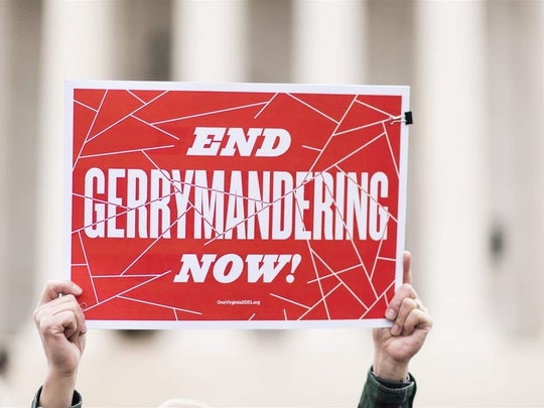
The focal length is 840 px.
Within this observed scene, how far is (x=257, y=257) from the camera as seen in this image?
17.9ft

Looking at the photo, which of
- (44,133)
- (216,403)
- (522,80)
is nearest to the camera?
(216,403)

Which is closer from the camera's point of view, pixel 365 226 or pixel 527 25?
pixel 365 226

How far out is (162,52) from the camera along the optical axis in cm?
4277

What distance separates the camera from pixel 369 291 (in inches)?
214

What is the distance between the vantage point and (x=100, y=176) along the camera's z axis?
5.32 m

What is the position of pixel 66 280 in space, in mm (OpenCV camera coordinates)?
(-1272, 475, 5195)

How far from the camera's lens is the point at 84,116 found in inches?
210

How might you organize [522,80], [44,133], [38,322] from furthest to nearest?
1. [522,80]
2. [44,133]
3. [38,322]

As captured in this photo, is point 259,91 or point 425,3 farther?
point 425,3

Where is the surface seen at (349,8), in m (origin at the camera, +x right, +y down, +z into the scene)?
(3.24, -8.21, 35.47)

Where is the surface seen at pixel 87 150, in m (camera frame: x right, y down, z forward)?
(-1.18, -0.34, 5.34)

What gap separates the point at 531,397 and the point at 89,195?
2399cm

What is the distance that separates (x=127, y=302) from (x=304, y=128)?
1.60m

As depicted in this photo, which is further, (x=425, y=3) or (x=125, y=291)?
(x=425, y=3)

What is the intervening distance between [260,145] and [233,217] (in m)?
0.50

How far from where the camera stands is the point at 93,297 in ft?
17.2

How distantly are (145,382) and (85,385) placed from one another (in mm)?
2017

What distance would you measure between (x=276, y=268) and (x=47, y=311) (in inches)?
58.4

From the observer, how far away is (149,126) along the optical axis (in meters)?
5.39

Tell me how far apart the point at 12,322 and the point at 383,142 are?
36941mm

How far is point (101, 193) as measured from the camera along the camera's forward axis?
5.33m

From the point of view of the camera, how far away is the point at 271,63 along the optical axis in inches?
1701
